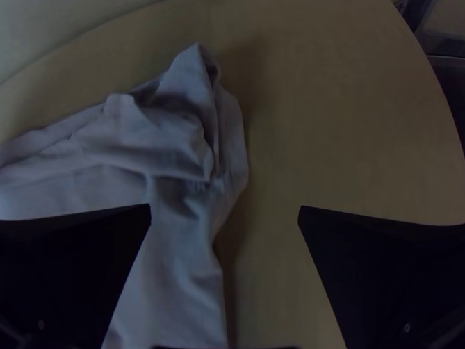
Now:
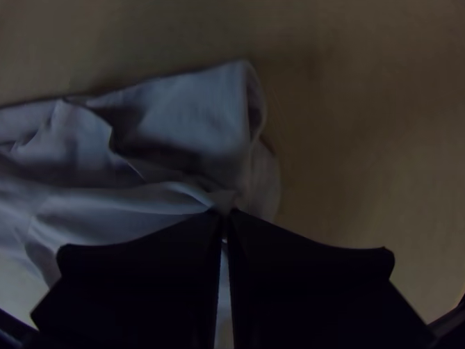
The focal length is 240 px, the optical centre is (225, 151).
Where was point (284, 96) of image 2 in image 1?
[234, 68]
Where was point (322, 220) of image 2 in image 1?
[277, 124]
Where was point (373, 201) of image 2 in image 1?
[311, 107]
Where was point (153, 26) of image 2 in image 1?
[162, 55]
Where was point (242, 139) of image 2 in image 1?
[210, 79]
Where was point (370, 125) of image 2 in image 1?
[290, 67]
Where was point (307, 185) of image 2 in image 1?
[260, 106]
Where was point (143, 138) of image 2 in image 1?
[162, 98]
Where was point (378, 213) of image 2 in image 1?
[320, 114]
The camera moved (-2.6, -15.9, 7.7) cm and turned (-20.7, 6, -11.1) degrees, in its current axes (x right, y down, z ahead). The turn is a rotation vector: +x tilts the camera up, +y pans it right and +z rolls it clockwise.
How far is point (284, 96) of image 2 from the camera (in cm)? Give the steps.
Match in image 1: (234, 68)
Lens distortion: small
With the camera's turn undone = (234, 68) rotated by (20.7, -6, 11.1) degrees = (237, -46)
Parallax in y = -46 − 96 = -142 px
Pixels from centre = -46 − 151 = -197 px
Depth = (focal length × move down − pixels from centre × move ahead) / parallax = (240 × (-15.9) − (-197) × 7.7) / (-142) = (-3816 − (-1516.9)) / (-142) = -2299.1 / (-142) = 16.2 cm
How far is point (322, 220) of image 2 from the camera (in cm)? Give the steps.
Match in image 1: (277, 124)
Lens distortion: too large to triangulate
Depth ≈ 15.9 cm
